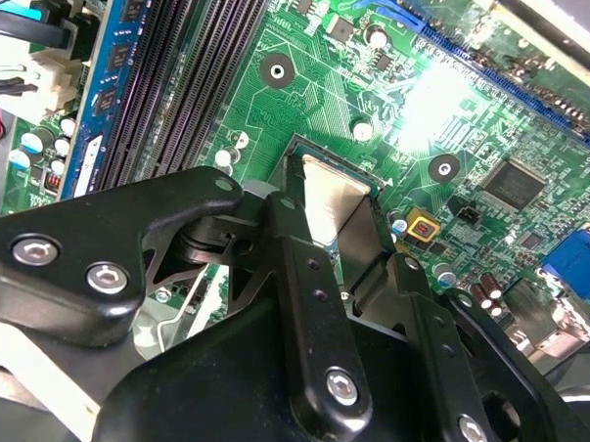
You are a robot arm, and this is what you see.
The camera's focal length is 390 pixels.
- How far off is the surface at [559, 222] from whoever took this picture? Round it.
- 16 cm.
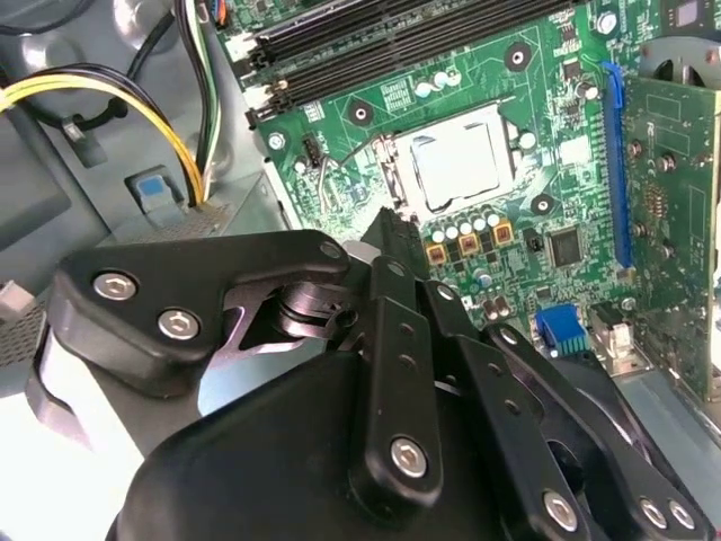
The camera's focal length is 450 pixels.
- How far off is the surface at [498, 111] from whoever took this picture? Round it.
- 21 cm.
